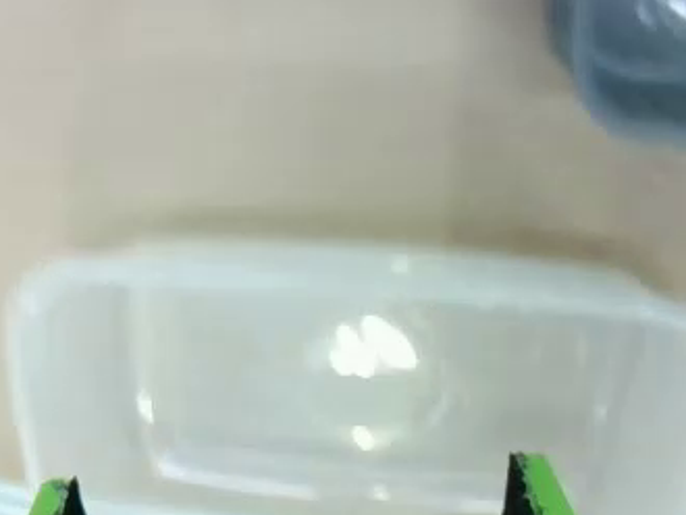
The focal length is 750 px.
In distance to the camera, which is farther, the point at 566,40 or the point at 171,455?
the point at 171,455

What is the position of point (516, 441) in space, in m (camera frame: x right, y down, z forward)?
(0.103, 0.106, 0.427)

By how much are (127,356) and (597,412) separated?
27.7cm

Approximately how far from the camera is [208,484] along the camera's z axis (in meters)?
0.46

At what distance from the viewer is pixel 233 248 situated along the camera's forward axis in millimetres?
397

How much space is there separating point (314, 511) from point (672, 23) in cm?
35.0

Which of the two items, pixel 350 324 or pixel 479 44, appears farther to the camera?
pixel 350 324

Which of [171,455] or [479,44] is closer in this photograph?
[479,44]

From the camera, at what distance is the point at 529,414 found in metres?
0.42

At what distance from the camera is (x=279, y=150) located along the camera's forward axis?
382 millimetres

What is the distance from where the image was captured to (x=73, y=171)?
394 mm

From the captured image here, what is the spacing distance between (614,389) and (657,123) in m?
0.21

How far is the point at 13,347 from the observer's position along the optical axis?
32.4cm

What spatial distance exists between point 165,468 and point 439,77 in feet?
0.95

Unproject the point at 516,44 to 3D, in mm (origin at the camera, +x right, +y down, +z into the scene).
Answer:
(85, -104, 354)

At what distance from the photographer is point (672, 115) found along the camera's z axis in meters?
0.24

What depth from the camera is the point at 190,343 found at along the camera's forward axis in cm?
42.3

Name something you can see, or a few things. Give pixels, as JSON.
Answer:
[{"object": "empty clear tub", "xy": [358, 254]}]
